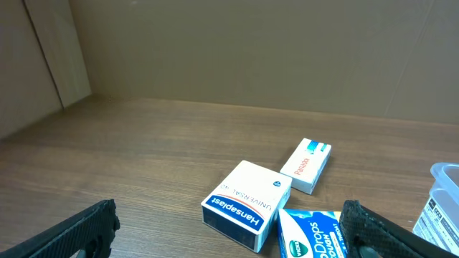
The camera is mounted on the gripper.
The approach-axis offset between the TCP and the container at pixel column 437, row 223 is 4 inches.
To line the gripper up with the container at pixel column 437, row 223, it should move 8 inches to the right and 4 inches down.
